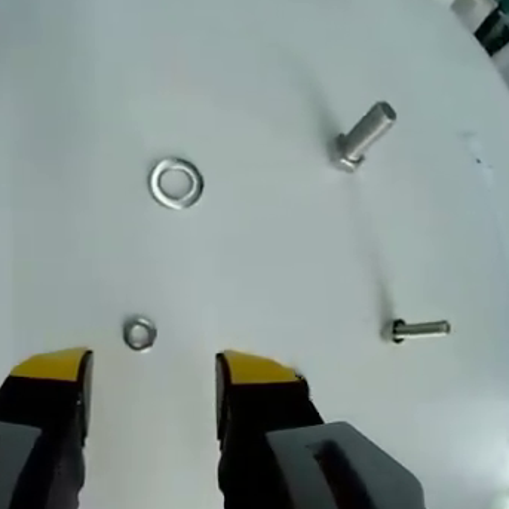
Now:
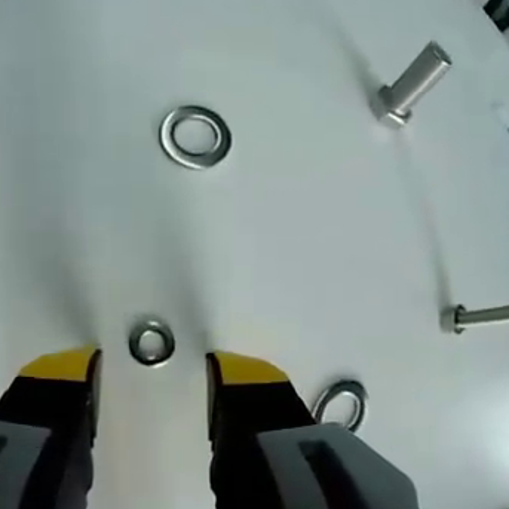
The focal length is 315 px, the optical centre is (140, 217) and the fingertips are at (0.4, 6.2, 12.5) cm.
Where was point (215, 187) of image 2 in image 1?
[191, 224]
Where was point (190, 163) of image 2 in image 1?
[172, 205]
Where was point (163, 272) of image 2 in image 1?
[149, 289]
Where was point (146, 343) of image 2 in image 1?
[135, 334]
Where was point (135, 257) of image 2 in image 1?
[129, 274]
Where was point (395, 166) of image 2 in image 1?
[344, 205]
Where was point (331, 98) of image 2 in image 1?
[291, 148]
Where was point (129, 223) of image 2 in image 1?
[125, 249]
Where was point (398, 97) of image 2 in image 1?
[351, 145]
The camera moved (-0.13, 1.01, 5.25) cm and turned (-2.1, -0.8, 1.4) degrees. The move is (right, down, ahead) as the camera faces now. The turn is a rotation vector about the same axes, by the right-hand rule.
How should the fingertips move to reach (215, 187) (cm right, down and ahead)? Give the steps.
Match in image 1: (191, 224)
Lens distortion: small
With the camera's turn undone = (191, 224) rotated by (2.1, 0.8, -1.4) degrees = (196, 211)
Shift in y = 211 - 187 = 24 px
Pixels from centre = 211 - 217 = -6 px
Depth = (focal length * move down - pixels from centre * move ahead) / shift = (315 * 1.01 - (-6) * 5.25) / 24 = (318.15 - (-31.5)) / 24 = 349.65 / 24 = 14.6 cm
Right of the camera = (x - centre x) * depth / focal length = (215 - 140) * 14.6 / 315 = 3.5 cm
Down from the camera = (y - centre y) * depth / focal length = (187 - 217) * 14.6 / 315 = -1.4 cm
Offset = (right, down, depth) - fingertips = (3.5, -1.4, 14.6) - (0.4, 6.2, 12.5) = (3.1, -7.6, 2.1) cm
Would the fingertips close on that exact spot? no
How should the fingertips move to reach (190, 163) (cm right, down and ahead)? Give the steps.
Match in image 1: (172, 205)
Lens distortion: small
With the camera's turn undone = (172, 205) rotated by (2.1, 0.8, -1.4) degrees = (176, 193)
Shift in y = 193 - 163 = 30 px
Pixels from centre = 193 - 217 = -24 px
Depth = (focal length * move down - pixels from centre * move ahead) / shift = (315 * 1.01 - (-24) * 5.25) / 30 = (318.15 - (-126)) / 30 = 444.15 / 30 = 14.8 cm
Right of the camera = (x - centre x) * depth / focal length = (190 - 140) * 14.8 / 315 = 2.3 cm
Down from the camera = (y - centre y) * depth / focal length = (163 - 217) * 14.8 / 315 = -2.5 cm
Offset = (right, down, depth) - fingertips = (2.3, -2.5, 14.8) - (0.4, 6.2, 12.5) = (1.9, -8.7, 2.3) cm
Would the fingertips close on that exact spot? no
